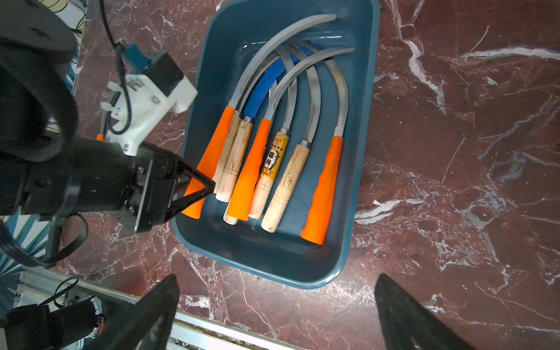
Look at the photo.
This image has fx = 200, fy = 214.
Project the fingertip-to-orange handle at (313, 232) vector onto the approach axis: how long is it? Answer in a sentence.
Along the gripper's pointing direction, the orange handle at (313, 232) lies ahead of the fingertips by 147 millimetres.
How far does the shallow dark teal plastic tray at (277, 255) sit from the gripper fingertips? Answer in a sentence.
Distance from the claw tips to the shallow dark teal plastic tray is estimated at 195 millimetres.
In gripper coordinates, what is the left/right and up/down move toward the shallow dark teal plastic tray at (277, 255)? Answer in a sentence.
Aligning the claw with the shallow dark teal plastic tray at (277, 255) in the gripper frame takes 2 millimetres to the right and 137 millimetres down.
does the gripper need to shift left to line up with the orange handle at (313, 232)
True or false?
False.
